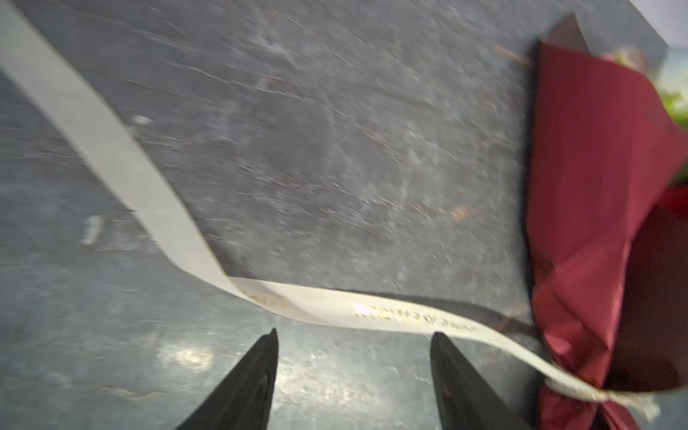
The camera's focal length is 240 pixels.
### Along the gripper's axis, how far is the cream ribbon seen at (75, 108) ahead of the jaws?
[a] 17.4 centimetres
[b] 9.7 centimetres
b

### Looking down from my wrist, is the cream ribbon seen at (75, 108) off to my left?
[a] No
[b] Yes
b

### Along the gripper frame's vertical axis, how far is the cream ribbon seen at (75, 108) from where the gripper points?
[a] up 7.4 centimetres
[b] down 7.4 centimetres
a

